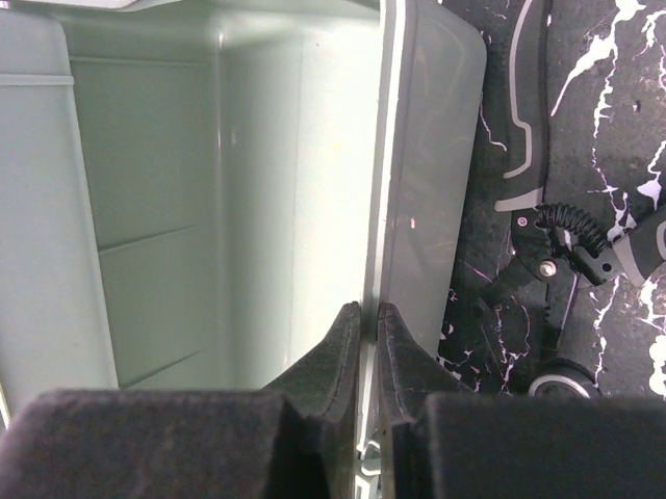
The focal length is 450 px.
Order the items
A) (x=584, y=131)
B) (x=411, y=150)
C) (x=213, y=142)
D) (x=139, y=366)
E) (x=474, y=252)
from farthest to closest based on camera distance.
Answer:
(x=213, y=142) → (x=139, y=366) → (x=474, y=252) → (x=584, y=131) → (x=411, y=150)

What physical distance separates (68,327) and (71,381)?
0.086ft

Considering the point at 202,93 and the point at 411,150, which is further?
the point at 202,93

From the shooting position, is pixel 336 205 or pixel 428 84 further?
pixel 336 205

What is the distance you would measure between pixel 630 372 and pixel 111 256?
27.2cm

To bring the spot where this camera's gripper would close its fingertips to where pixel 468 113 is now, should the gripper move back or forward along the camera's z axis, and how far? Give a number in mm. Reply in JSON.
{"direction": "forward", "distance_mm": 39}

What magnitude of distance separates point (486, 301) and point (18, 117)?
222 millimetres

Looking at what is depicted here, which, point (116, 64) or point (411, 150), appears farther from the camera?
point (116, 64)

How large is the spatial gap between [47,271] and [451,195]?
0.578 ft

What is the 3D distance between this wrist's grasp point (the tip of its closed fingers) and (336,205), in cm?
14.7

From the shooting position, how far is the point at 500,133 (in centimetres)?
20.5

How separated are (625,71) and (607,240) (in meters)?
0.07

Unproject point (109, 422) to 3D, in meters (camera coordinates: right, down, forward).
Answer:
(-0.016, 0.012, 0.034)

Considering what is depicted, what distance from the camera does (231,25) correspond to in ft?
0.94

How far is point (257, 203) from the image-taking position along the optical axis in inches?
12.87

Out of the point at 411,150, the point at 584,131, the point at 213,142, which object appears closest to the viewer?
the point at 411,150

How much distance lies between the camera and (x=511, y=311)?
224mm

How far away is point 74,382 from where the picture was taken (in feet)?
0.72

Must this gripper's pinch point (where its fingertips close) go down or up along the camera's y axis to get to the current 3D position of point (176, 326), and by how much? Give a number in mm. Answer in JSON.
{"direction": "down", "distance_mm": 32}

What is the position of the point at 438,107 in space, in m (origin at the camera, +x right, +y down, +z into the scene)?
(0.039, -0.052, 0.163)

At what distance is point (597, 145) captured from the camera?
0.585 ft

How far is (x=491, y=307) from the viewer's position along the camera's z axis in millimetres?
230

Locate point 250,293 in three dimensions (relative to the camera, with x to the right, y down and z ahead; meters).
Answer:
(-0.061, 0.033, 0.347)

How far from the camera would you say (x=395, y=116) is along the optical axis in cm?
12.8

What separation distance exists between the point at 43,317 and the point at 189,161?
5.21 inches

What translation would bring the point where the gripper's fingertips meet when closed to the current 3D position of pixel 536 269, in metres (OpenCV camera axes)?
(0.089, -0.010, 0.054)

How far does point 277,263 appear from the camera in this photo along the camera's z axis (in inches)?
13.16
